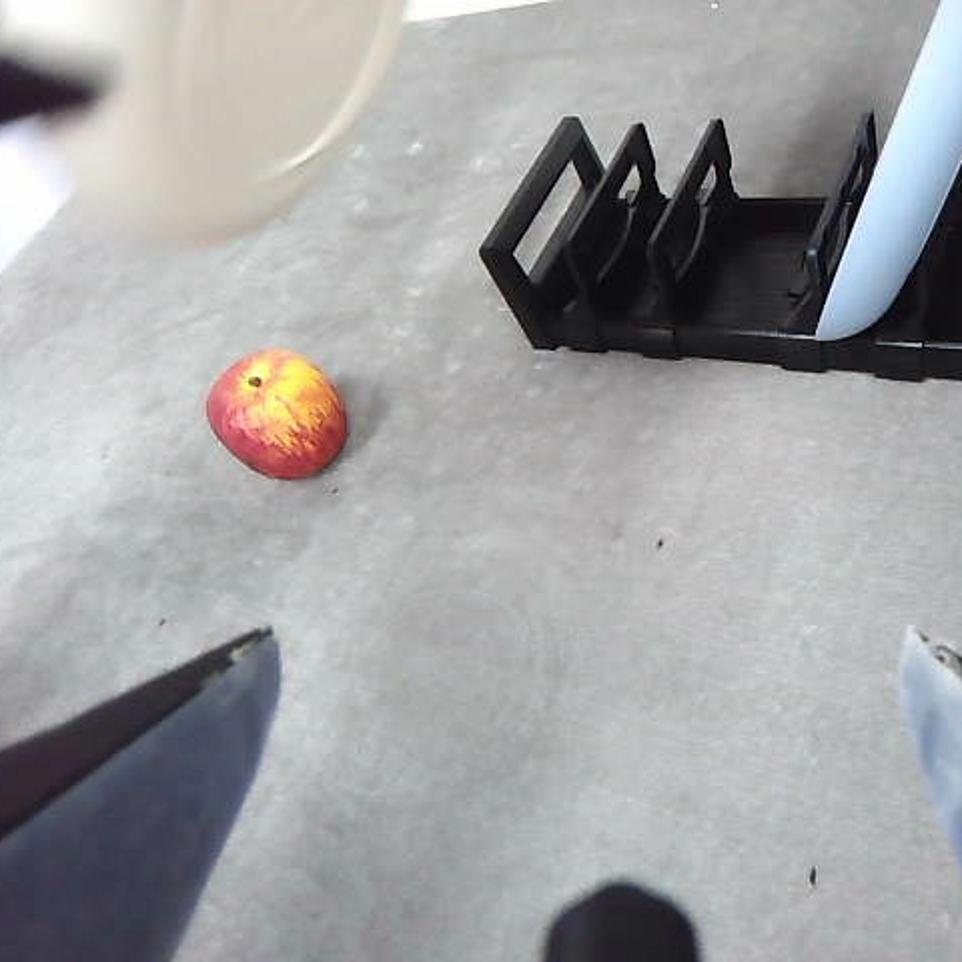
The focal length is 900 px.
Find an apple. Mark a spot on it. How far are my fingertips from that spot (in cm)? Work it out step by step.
Where the fingertips would meet: pixel (610, 652), depth ≈ 13.4 cm
Apple: pixel (277, 411), depth ≈ 50.9 cm
Ahead = object depth - fingertip depth = 50.9 - 13.4 = 37.5 cm
Right of the fingertips ≈ -18.7 cm
Down from the fingertips ≈ -6.3 cm
Total distance = √(ahead² + right² + down²) = √(37.5² + (-18.7)² + (-6.3)²) = 42.4 cm
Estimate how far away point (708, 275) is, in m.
0.527
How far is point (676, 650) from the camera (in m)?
0.406
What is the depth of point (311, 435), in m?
0.523
